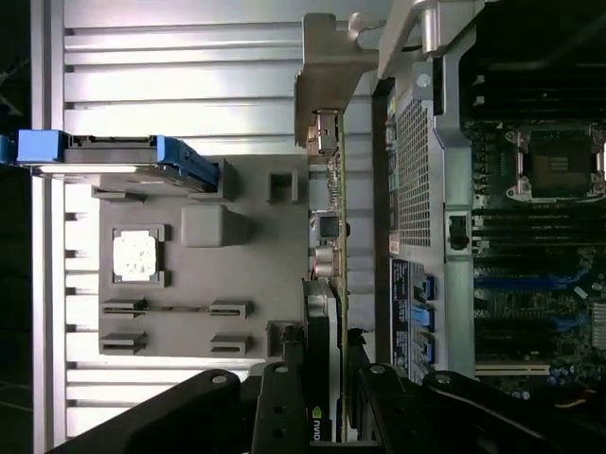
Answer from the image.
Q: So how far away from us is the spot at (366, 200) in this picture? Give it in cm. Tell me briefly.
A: 38.6cm from the camera.
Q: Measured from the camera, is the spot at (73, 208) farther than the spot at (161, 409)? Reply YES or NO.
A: YES
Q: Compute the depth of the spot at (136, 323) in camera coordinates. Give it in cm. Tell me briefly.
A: Maybe 38.6cm.
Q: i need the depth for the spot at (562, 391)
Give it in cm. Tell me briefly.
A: 35.1cm, roughly.
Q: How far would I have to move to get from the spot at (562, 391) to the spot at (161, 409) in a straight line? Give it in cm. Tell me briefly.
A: Close to 40.3cm.
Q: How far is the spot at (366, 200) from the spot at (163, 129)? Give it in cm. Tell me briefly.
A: 22.9cm
